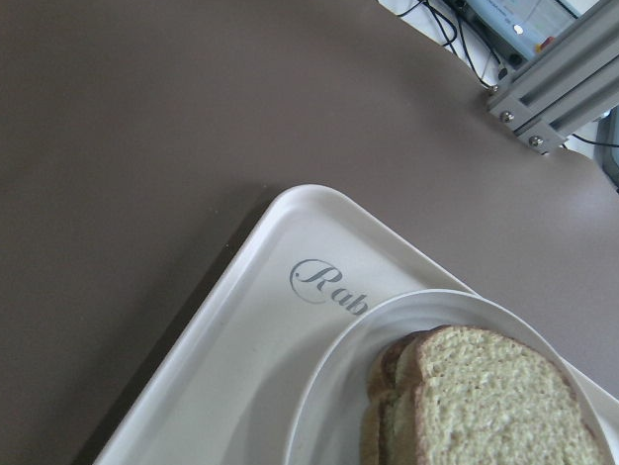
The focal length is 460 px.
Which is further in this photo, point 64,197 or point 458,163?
point 458,163

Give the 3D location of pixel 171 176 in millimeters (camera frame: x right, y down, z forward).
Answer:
(-70, -28, 235)

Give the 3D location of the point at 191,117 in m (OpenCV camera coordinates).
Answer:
(-0.065, -0.064, 0.255)

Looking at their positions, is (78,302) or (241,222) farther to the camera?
(241,222)

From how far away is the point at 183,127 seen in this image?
0.820 feet

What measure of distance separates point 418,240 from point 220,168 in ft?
0.426

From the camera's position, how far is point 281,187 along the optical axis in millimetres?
261

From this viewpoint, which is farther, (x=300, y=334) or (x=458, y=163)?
(x=458, y=163)

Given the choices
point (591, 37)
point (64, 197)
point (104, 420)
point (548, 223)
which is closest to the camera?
point (104, 420)

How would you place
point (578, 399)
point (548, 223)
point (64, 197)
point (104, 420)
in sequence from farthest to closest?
point (548, 223) → point (578, 399) → point (64, 197) → point (104, 420)

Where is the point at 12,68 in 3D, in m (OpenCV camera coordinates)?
(-0.144, -0.079, 0.222)

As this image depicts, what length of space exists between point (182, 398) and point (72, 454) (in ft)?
0.144

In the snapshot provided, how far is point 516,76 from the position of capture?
359mm

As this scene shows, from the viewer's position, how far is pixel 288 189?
0.263 m

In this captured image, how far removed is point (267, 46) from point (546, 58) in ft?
0.659

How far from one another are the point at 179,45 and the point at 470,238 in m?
0.221

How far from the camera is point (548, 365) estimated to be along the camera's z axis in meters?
0.232

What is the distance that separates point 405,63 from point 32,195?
275mm

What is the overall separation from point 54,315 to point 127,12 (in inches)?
7.00

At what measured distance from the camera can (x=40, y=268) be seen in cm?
19.2

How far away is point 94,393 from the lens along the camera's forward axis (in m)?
0.182

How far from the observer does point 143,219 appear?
0.721ft

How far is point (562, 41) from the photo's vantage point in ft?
1.061
